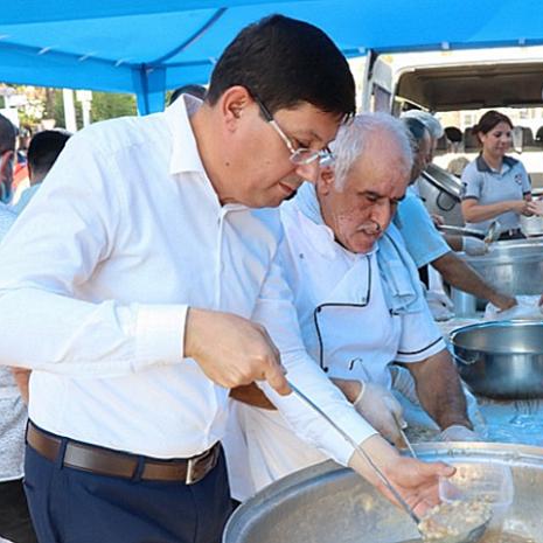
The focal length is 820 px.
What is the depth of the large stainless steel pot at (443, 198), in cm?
516.0
